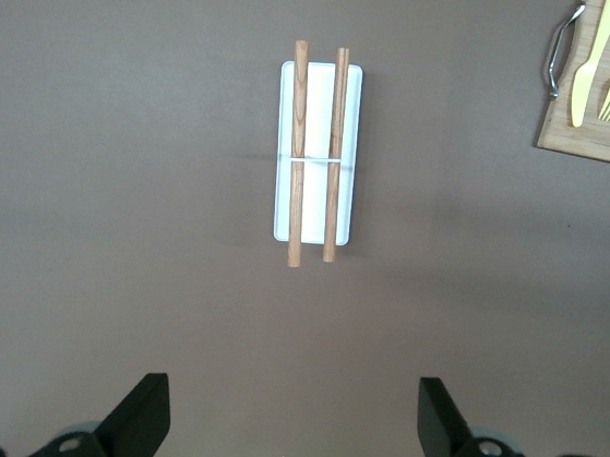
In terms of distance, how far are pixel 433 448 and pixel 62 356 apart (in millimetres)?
705

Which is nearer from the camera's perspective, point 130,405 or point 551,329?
point 130,405

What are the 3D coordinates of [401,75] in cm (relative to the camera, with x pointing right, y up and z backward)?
(12.7, 20.2, -55.9)

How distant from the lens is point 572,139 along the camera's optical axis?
545 millimetres

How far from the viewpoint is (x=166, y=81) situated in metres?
0.582

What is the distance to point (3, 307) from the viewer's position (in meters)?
0.664

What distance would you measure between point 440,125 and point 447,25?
0.126m

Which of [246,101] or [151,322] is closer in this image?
[246,101]

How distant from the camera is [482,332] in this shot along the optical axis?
618mm

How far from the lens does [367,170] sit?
0.586 m

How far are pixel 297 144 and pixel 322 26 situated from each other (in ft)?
0.663

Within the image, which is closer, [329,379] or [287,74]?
[287,74]

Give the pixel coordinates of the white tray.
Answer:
(319, 155)

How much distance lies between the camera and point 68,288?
65.1 cm

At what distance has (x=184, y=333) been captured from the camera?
652 mm

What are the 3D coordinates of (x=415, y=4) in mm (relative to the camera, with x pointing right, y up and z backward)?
(141, 287, -542)

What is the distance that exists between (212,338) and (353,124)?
14.96 inches

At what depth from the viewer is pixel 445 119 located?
56.6 cm
